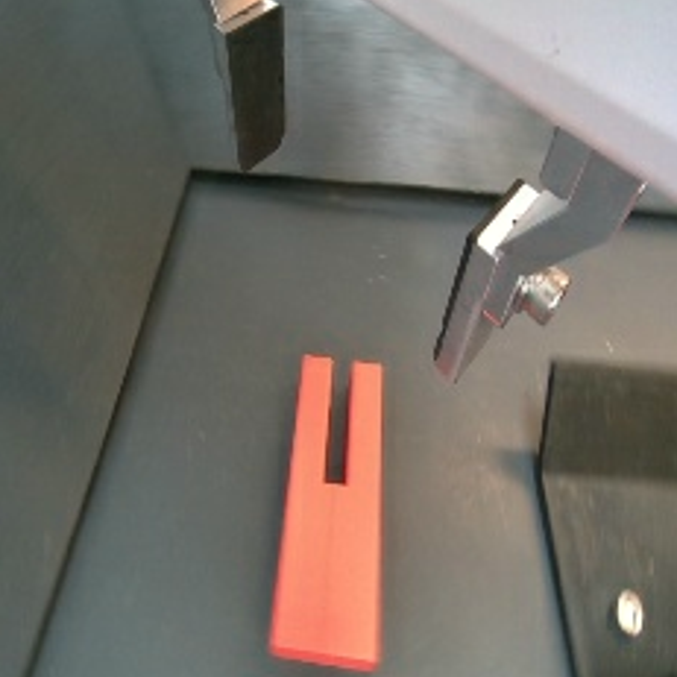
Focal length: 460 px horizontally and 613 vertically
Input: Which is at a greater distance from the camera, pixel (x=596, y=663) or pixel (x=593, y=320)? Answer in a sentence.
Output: Looking at pixel (x=596, y=663) and pixel (x=593, y=320), the one further back is pixel (x=593, y=320).
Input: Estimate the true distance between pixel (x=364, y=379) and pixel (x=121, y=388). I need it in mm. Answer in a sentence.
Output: Between pixel (x=364, y=379) and pixel (x=121, y=388), the distance is 125 mm.
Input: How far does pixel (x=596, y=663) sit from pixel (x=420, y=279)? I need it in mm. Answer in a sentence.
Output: The distance separating pixel (x=420, y=279) and pixel (x=596, y=663) is roughly 163 mm.
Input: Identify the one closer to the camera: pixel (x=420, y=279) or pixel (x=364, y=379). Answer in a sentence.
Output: Of pixel (x=420, y=279) and pixel (x=364, y=379), the one in front from the camera's view is pixel (x=364, y=379).
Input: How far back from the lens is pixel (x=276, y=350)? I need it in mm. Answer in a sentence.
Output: Measured from the camera, pixel (x=276, y=350) is 249 mm away.
